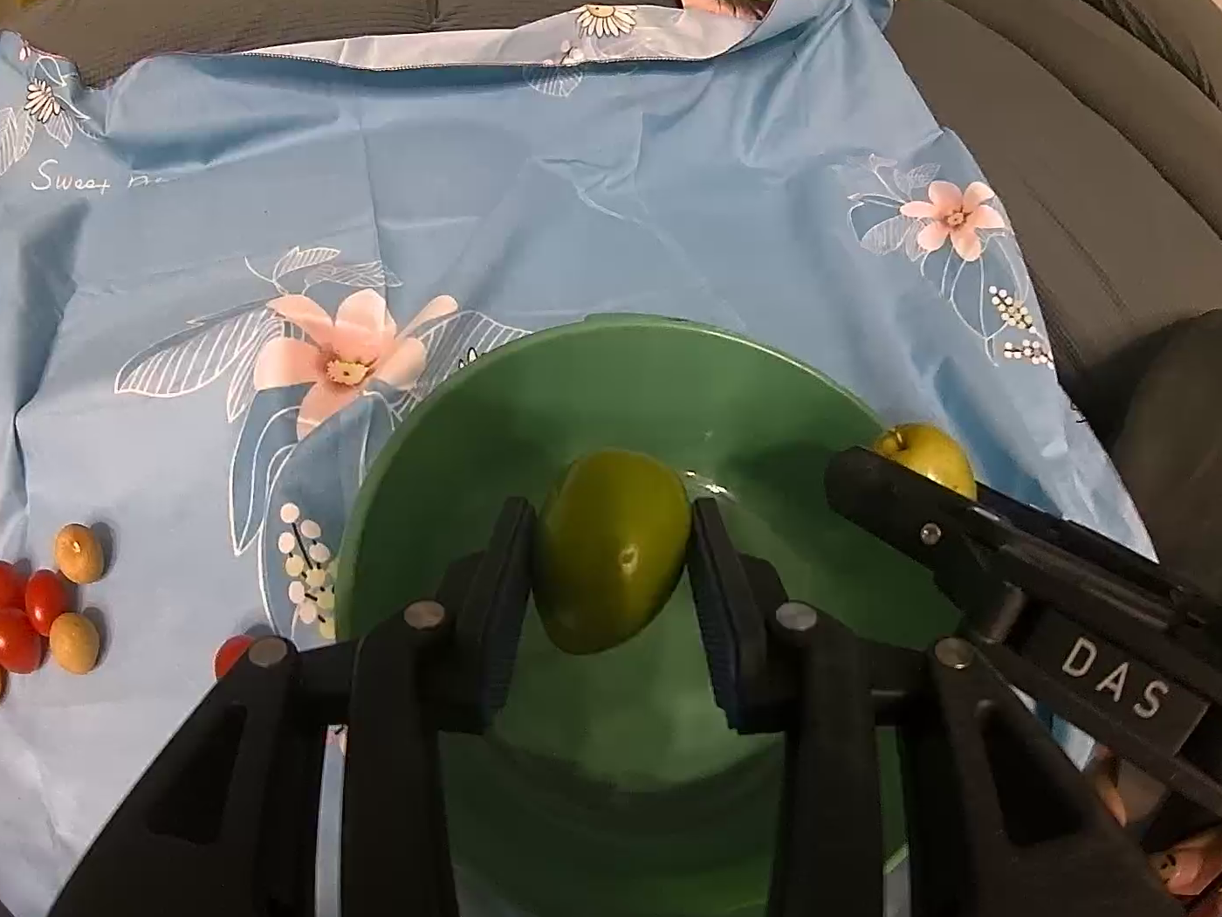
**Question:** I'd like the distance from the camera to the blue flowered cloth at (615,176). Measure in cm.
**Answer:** About 40.7 centimetres.

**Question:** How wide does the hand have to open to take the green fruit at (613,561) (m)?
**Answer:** Looks like 0.030 metres.

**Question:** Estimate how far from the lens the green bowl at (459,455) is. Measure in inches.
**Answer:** Depth: 6.9 inches.

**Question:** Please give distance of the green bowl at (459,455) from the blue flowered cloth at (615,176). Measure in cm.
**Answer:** They're about 30.3 centimetres apart.

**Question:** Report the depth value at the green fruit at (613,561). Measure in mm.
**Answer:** It's about 95 millimetres away.

